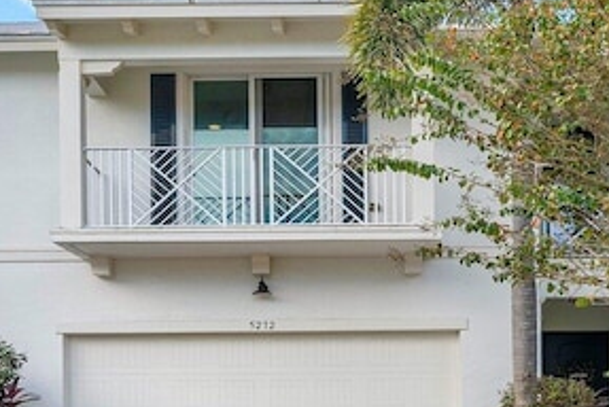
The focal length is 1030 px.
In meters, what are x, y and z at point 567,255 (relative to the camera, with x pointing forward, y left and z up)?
(7.82, -2.04, -0.40)

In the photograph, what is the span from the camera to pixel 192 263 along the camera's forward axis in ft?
42.9

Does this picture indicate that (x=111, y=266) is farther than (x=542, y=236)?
Yes

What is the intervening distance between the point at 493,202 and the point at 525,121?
17.0 feet

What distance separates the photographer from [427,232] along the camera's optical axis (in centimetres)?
1182

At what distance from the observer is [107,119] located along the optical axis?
13.5 meters

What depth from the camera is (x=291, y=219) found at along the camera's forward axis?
12884 mm

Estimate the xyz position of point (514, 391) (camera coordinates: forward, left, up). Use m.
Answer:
(11.33, -2.36, -2.11)

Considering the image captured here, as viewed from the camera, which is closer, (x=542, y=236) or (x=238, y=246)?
(x=542, y=236)

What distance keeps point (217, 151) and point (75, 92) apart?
1826mm

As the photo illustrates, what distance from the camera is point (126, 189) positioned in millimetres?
13049

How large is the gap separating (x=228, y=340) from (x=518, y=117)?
6921mm

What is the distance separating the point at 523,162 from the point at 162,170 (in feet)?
21.4

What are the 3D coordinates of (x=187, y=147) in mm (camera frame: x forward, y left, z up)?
(12972, 1441, 695)

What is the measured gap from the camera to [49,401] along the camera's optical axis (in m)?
13.0

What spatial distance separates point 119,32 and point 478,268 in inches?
206

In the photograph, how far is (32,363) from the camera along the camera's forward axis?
13083 millimetres

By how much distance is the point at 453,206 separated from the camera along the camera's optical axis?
12.4 meters

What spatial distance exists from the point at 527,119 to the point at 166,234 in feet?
19.5

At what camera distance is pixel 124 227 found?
12.1 m

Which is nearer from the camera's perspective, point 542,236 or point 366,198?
point 542,236
